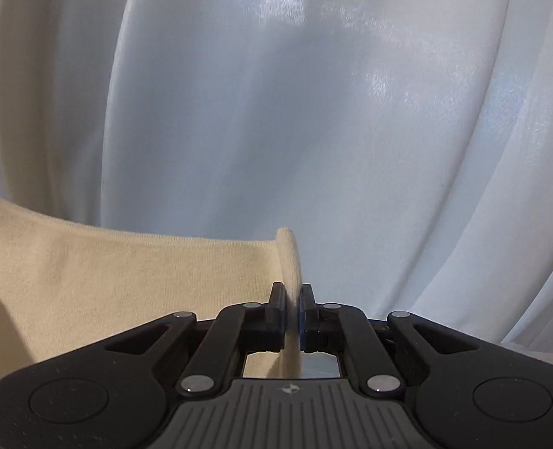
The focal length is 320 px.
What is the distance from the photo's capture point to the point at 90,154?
267 mm

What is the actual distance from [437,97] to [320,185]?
123 millimetres

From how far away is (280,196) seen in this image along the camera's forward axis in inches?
10.77

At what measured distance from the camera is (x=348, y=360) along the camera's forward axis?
69 mm

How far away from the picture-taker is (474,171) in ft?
0.76

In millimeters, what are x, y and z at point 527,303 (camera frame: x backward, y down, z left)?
(-269, 93, -284)

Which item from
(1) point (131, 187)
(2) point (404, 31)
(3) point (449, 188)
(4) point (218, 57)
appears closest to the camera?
(2) point (404, 31)

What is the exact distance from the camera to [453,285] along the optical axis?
28.5 cm

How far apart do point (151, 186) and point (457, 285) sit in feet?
1.04

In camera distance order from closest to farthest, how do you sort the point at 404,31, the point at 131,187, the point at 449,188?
the point at 404,31 → the point at 449,188 → the point at 131,187

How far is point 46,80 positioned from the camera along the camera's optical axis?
0.756 feet

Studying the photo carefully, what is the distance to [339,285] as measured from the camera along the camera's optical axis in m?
0.31

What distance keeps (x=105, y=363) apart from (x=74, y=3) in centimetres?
31.2

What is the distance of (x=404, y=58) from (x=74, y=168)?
32.2 cm

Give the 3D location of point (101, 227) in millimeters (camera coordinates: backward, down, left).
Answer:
(-304, 4, 189)

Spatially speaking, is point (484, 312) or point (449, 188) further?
point (484, 312)

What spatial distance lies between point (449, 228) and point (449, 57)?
15.2cm

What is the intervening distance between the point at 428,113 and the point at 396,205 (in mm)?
84

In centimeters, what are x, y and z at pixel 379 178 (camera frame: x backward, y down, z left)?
(-25.1, -3.8, -8.5)

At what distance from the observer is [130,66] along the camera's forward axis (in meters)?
0.22

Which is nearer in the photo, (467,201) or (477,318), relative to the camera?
(467,201)

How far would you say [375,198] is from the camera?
0.855 ft

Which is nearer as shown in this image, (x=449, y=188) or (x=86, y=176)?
(x=449, y=188)
